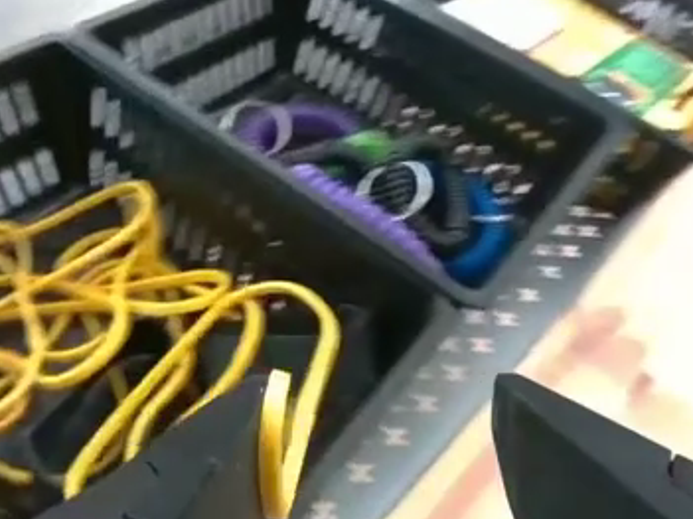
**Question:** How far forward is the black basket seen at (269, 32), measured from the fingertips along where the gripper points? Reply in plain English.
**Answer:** About 19.6 cm.

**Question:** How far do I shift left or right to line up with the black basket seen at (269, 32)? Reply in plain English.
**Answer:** For the black basket seen at (269, 32): 3.6 cm to the left.

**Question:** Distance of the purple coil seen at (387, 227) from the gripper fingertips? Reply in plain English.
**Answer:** Around 7.5 cm, I'd say.

